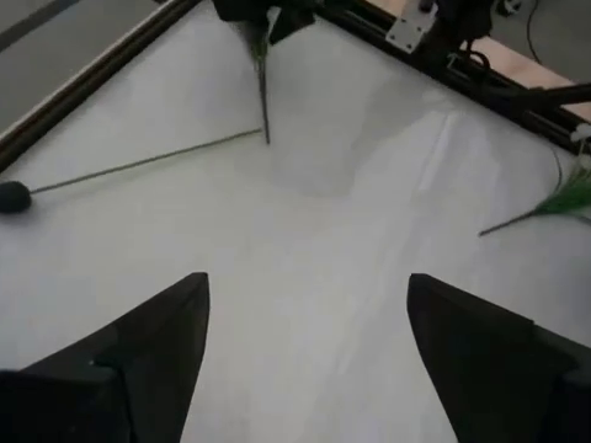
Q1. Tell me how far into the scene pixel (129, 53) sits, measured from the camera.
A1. 53.7 centimeters

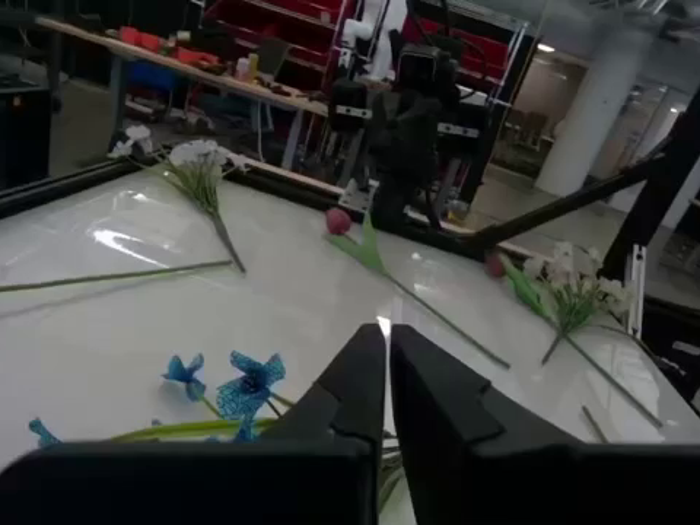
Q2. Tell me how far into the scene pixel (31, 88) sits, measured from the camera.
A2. 216.5 centimeters

